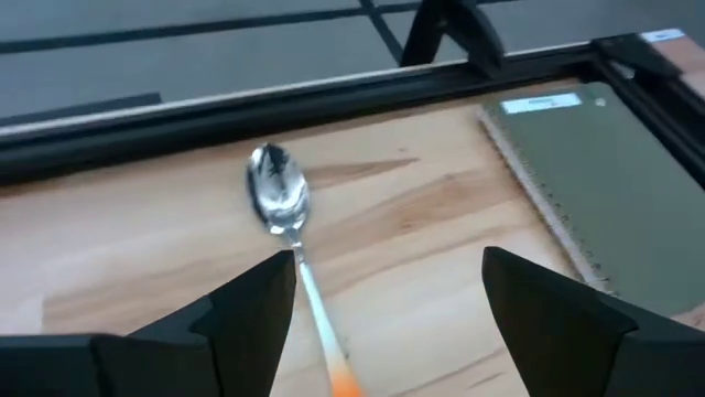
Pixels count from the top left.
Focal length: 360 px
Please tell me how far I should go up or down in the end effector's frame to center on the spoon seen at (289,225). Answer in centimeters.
It's 2.6 cm down in the gripper's frame.
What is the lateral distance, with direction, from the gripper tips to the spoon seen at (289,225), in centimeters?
Close to 4.8 cm to the left.
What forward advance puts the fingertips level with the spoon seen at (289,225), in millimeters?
88 mm.
